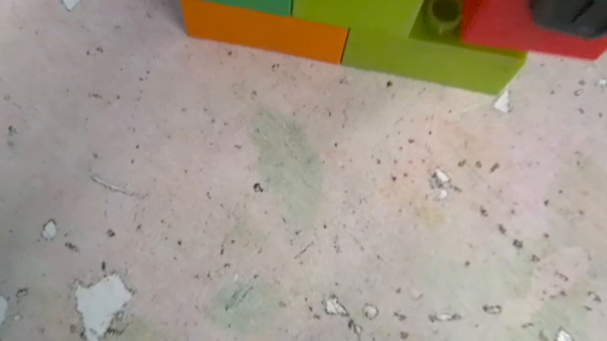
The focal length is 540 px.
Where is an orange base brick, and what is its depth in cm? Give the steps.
Location: (215, 22)
Edge pixels: (184, 15), (344, 46)
Size in the image = sqrt((344 - 184)^2 + (46 - 15)^2) = 163 px
Physical size ≈ 4.6 cm
Depth = focal length * physical size / size in the image = 540 * 4.6 / 163 = 15.2 cm
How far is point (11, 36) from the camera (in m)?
0.166
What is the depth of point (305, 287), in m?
0.145
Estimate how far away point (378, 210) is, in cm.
15.0
